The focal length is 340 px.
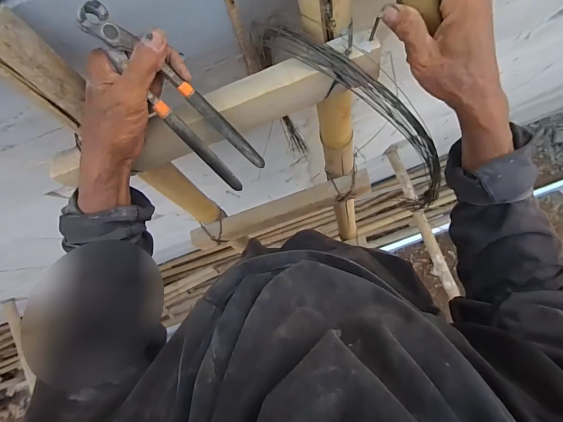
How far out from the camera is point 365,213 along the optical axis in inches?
113.79

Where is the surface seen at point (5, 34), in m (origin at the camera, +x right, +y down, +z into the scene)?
(-0.237, -0.151, 0.290)

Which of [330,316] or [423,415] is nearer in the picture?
[423,415]

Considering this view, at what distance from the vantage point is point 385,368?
9.33 inches

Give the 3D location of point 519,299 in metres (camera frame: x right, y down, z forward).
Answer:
(0.239, 0.089, 0.340)

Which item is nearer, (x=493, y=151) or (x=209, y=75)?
(x=493, y=151)

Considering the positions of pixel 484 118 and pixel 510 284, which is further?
pixel 510 284

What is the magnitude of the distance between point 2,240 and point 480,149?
1.19 meters

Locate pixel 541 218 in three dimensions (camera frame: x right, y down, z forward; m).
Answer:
(0.277, 0.008, 0.360)

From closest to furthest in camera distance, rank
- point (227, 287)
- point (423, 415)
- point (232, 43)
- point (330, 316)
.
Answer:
point (423, 415) < point (330, 316) < point (227, 287) < point (232, 43)

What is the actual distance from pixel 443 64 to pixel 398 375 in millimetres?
278

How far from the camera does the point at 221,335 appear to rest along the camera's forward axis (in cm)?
25.5

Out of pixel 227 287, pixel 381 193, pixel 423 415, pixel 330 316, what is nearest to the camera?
pixel 423 415

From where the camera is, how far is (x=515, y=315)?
33.2cm

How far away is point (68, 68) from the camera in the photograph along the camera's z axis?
34.3cm

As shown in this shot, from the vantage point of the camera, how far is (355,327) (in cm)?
28.5

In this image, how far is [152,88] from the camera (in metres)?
0.34

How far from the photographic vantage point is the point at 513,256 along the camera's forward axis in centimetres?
37.1

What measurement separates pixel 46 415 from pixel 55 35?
1.160 ft

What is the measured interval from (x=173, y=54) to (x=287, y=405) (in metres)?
0.32

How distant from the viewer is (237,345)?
0.24 m

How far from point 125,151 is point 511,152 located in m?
0.39

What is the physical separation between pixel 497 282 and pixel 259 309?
29.0cm
